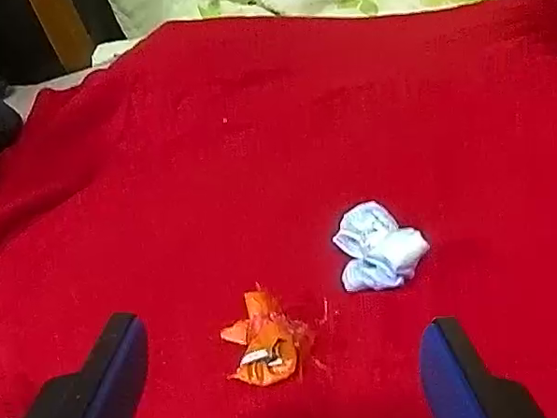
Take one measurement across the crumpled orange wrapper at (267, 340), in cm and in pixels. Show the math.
True size ≈ 5.2 cm
Endpoints: (241, 382), (284, 313)
Size in the image = √((284 − 241)² + (382 − 313)²) = 81 px
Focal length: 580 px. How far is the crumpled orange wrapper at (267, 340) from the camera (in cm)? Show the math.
Depth = focal length × true size / size in the image = 580 × 5.2 / 81 = 37.2 cm
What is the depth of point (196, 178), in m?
0.62
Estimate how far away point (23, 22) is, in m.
1.12
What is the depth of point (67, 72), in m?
1.16
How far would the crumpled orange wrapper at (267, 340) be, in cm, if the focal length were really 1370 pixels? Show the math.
Depth = focal length × true size / size in the image = 1370 × 5.2 / 81 = 88.0 cm
